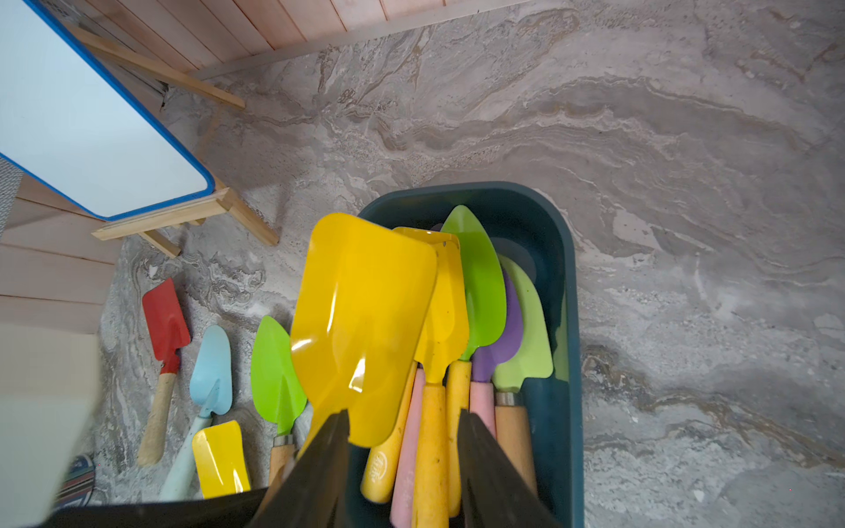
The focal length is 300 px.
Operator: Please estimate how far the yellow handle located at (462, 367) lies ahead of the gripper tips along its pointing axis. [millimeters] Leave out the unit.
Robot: 105
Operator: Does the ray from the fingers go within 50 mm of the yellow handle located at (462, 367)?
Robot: No.
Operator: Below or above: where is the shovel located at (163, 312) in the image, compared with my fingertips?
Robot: Above.
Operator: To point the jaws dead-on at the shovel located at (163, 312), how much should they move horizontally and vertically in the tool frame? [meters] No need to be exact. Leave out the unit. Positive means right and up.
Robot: -0.32, -0.14
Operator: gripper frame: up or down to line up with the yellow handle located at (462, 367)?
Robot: down
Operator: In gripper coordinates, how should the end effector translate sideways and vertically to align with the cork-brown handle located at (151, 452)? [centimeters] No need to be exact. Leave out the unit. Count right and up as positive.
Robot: -27, -22
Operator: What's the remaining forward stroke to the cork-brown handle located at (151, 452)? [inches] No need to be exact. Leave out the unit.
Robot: 5
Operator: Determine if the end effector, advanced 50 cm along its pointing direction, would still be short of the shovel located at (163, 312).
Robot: No.
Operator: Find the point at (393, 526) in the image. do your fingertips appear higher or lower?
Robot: Higher.
